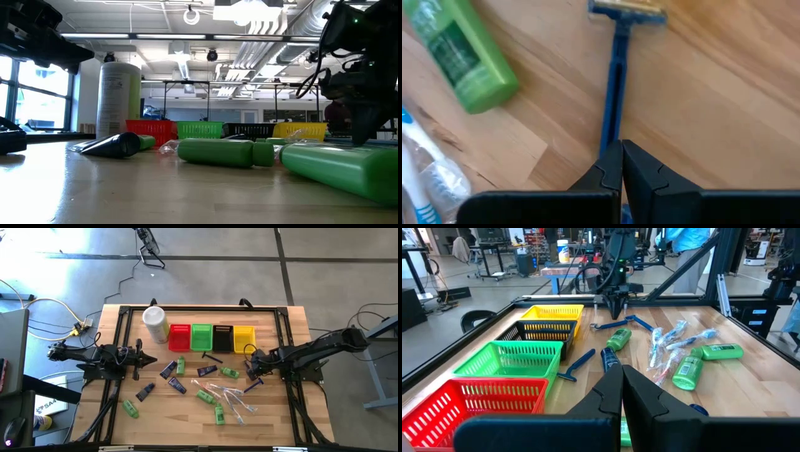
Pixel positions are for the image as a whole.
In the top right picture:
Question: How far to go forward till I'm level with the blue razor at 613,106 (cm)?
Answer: Looks like 1.1 cm.

